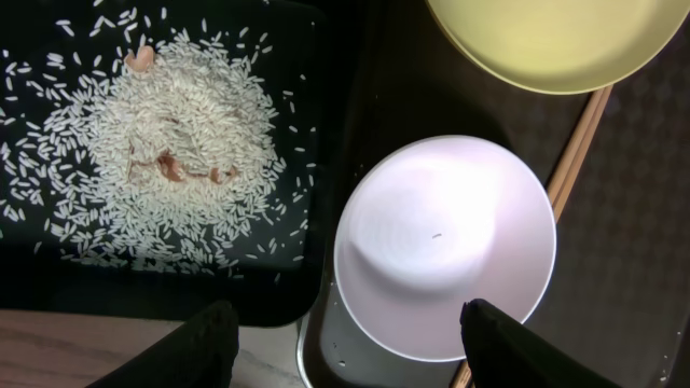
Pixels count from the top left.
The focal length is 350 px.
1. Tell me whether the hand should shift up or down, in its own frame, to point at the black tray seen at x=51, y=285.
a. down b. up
a
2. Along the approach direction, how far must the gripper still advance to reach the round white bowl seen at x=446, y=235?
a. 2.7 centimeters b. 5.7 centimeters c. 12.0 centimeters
c
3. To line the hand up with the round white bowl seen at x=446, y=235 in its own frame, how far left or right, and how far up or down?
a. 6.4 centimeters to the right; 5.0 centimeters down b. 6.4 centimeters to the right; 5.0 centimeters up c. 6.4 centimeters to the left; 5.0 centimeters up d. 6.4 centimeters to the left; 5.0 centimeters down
a
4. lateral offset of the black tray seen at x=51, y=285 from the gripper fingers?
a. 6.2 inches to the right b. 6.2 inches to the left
b
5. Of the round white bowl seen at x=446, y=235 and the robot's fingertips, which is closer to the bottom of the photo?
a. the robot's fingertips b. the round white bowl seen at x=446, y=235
a
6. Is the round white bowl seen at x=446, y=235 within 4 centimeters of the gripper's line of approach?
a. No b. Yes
a
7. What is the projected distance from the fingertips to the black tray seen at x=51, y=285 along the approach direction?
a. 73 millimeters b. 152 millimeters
a
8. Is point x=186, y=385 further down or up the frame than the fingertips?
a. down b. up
a
